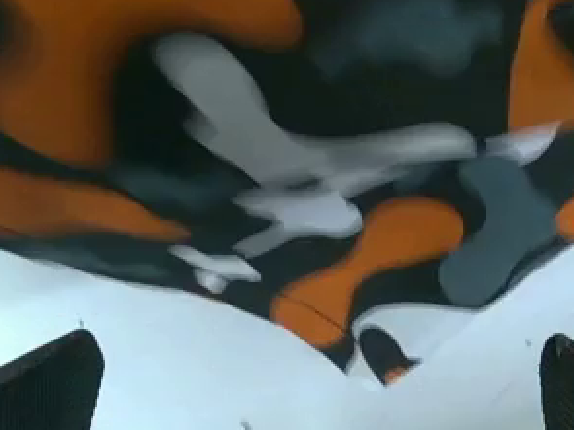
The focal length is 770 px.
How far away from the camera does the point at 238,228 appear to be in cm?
17.9

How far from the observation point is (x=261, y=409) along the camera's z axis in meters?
0.231

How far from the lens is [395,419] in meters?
0.250

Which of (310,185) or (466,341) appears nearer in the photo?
(310,185)

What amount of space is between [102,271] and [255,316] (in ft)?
0.141

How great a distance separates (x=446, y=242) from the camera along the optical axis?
19.4 centimetres

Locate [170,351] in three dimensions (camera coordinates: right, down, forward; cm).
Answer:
(-3.1, 3.7, 20.6)

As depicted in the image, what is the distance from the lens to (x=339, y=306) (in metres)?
0.204

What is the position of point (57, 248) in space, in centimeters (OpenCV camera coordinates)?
(-5.1, 0.8, 17.4)

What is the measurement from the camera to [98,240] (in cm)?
17.5

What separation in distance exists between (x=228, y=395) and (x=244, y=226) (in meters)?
0.068

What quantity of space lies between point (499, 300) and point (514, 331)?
2.0cm

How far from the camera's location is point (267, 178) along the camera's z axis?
0.171 m

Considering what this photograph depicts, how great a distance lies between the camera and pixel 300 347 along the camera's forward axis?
0.711 ft

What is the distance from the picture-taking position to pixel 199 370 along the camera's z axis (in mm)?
213

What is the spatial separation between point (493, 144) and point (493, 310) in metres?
0.067

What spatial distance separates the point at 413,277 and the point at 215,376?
6.3cm

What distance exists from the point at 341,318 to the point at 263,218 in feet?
0.145

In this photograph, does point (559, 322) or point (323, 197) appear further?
point (559, 322)

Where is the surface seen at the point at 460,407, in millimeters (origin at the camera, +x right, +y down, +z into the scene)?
(59, 66, 254)
